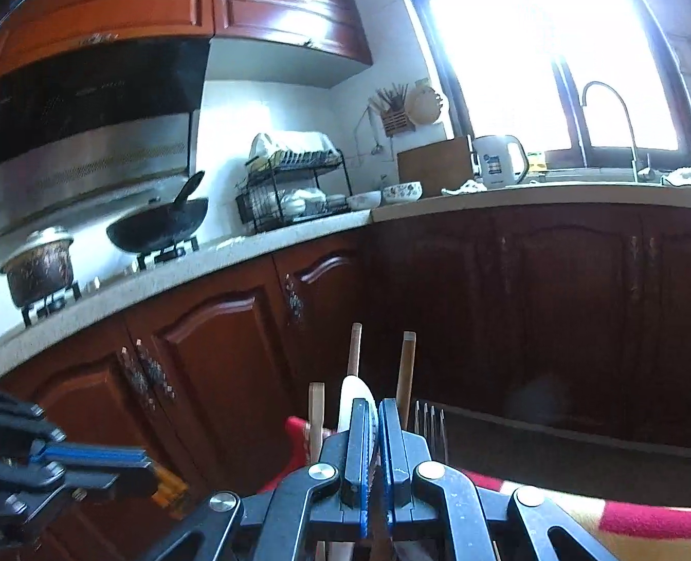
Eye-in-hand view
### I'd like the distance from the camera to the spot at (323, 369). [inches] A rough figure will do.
36 inches

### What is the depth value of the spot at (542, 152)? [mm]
1076 millimeters

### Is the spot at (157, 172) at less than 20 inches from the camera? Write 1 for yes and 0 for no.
0

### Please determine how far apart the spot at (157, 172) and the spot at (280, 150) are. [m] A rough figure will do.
0.49 meters

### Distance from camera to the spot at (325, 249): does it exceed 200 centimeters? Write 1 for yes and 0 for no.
0

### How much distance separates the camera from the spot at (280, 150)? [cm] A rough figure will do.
118 centimeters

